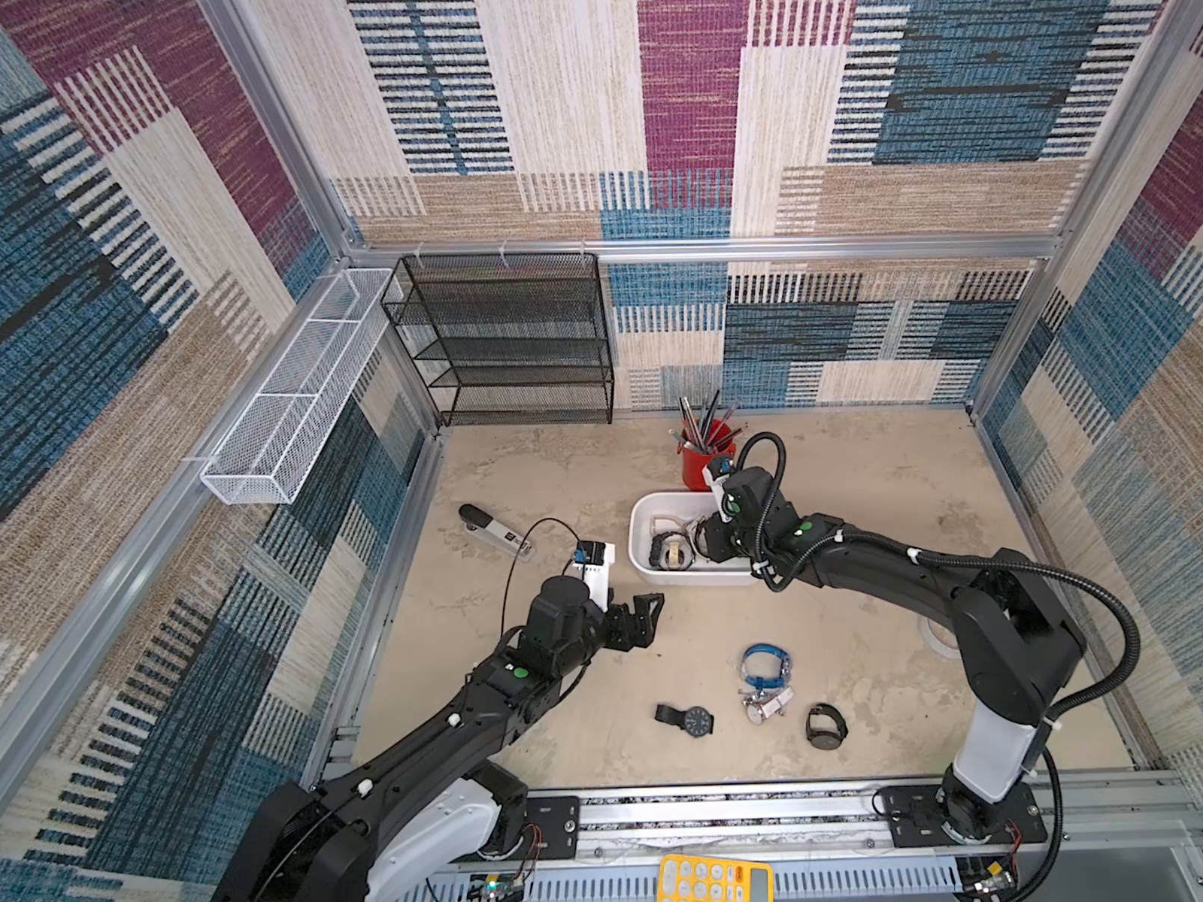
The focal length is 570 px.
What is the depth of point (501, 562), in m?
1.009
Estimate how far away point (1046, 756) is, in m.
0.744
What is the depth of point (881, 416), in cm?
123.0
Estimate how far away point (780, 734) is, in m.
0.825
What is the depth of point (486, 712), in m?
0.565
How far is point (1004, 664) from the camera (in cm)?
47.4
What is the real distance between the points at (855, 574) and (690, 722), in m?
0.378
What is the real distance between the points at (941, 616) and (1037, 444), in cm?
71.7
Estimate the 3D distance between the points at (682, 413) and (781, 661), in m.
0.450
